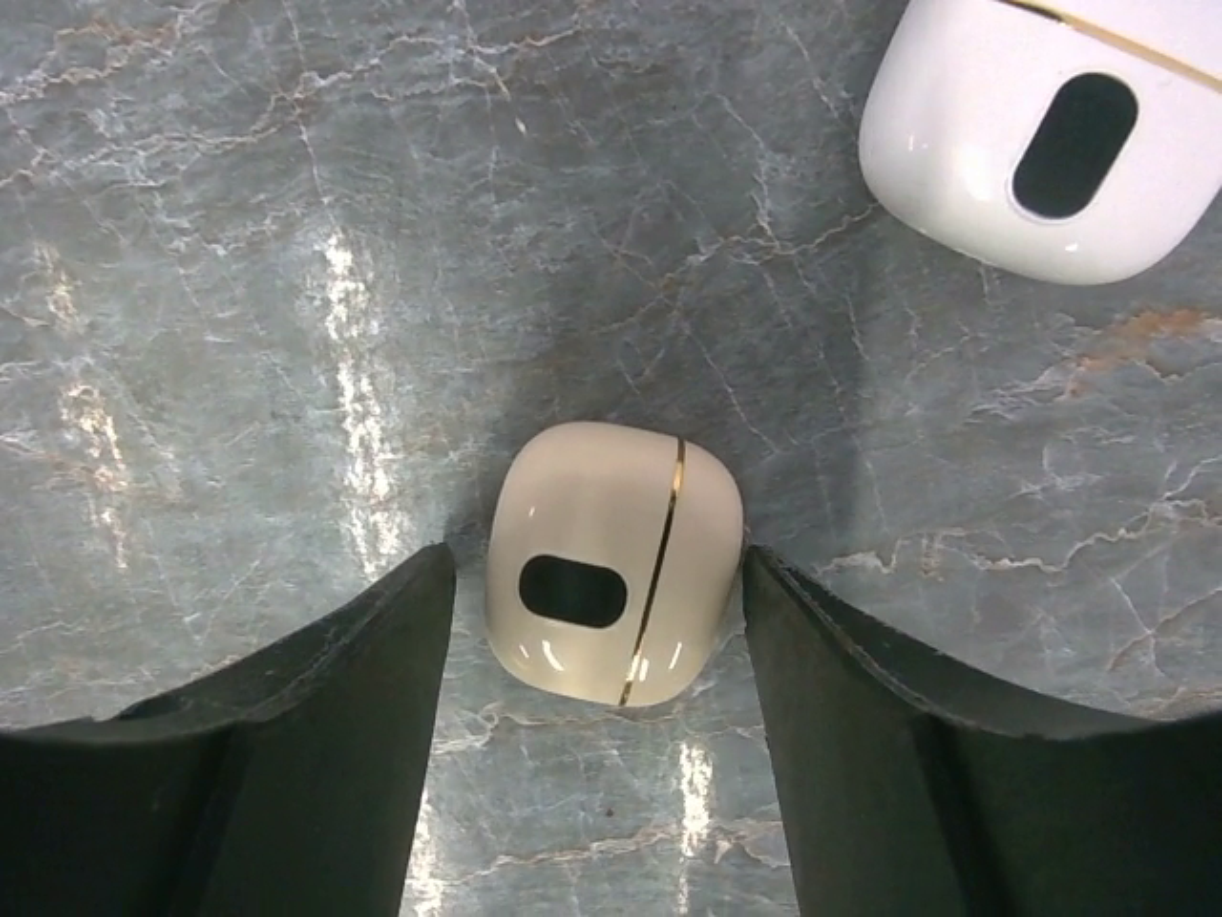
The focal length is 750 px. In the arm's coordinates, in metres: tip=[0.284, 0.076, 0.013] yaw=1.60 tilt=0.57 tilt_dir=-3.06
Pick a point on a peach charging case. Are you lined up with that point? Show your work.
Peach charging case: pixel (611, 564)
Spot straight below the gripper: (597, 564)
Gap right in the image ≈ 0.003 m
Gap up in the image ≈ 0.007 m
Image right, in the arm's axes = (cos(yaw), sin(yaw)) = (cos(1.60), sin(1.60)) = (-0.029, 1.000)
Image up, in the arm's axes = (-sin(yaw), cos(yaw)) = (-1.000, -0.029)
Move = gap right × image right + gap up × image up = 0.003 × (-0.029, 1.000) + 0.007 × (-1.000, -0.029) = (-0.007, 0.003) m
New position = tip + move = (0.284, 0.076) + (-0.007, 0.003) = (0.277, 0.079) m
Distance to move = √((-0.007)² + 0.003²) = 0.008 m
Lined up (within 0.02 m)? 0.008 < 0.02, so yes
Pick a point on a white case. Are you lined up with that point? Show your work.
White case: pixel (1041, 125)
Spot straight below the gripper: (597, 564)
Gap right in the image ≈ 0.064 m
Gap up in the image ≈ 0.077 m
Image right, in the arm's axes = (cos(yaw), sin(yaw)) = (cos(1.60), sin(1.60)) = (-0.029, 1.000)
Image up, in the arm's axes = (-sin(yaw), cos(yaw)) = (-1.000, -0.029)
Move = gap right × image right + gap up × image up = 0.064 × (-0.029, 1.000) + 0.077 × (-1.000, -0.029) = (-0.079, 0.062) m
New position = tip + move = (0.284, 0.076) + (-0.079, 0.062) = (0.205, 0.138) m
Distance to move = √((-0.079)² + 0.062²) = 0.100 m
Lined up (within 0.02 m)? 0.100 ≥ 0.02, so no
